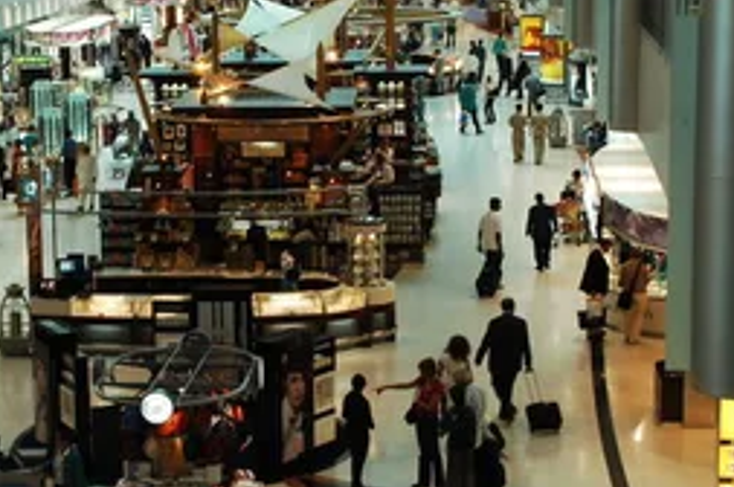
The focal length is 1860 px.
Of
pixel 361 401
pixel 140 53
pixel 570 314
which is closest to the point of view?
pixel 361 401

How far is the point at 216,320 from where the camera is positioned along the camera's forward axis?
17.1 m

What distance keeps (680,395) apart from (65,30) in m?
22.1

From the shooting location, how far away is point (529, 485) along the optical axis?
15977 mm

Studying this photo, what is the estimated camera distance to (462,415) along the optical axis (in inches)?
587

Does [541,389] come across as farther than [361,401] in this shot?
Yes

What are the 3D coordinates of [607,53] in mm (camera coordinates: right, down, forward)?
(1522, -1205, 11918)

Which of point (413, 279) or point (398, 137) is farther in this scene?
point (398, 137)

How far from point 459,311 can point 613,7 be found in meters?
11.6

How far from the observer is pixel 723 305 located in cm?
636

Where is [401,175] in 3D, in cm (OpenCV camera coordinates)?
(54, -106, 2898)

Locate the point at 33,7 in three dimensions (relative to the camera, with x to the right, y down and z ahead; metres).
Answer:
(-5.76, -4.09, 31.79)

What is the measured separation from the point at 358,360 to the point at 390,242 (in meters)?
6.02

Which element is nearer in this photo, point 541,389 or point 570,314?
point 541,389

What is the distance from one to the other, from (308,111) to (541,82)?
13.9 metres

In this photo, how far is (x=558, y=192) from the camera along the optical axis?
107 feet

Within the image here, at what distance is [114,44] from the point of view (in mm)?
51652

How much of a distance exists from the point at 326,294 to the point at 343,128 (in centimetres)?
755

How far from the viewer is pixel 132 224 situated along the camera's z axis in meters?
23.4

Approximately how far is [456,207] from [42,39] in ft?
33.2

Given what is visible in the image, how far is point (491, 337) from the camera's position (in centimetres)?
1788

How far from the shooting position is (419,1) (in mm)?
64716

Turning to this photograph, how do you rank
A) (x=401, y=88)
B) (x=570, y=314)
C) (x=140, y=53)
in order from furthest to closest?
1. (x=140, y=53)
2. (x=401, y=88)
3. (x=570, y=314)
